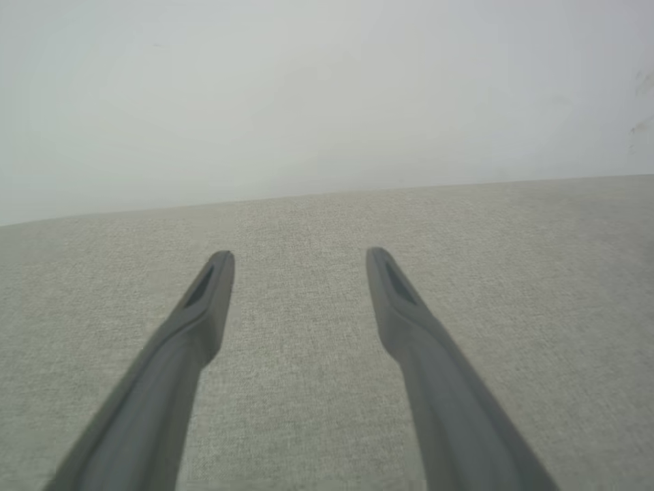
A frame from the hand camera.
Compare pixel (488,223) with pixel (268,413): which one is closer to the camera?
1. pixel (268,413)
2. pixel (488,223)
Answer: 1. pixel (268,413)
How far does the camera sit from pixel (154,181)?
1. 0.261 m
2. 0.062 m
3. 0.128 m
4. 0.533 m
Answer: 4. 0.533 m
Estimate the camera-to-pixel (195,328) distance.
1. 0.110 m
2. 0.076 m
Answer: 2. 0.076 m
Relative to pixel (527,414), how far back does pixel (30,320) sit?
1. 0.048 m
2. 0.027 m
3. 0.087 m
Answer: 1. 0.048 m
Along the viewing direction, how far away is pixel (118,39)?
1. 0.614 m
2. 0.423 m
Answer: 2. 0.423 m
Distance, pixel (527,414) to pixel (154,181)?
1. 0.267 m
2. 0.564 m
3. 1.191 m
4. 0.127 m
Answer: 2. 0.564 m
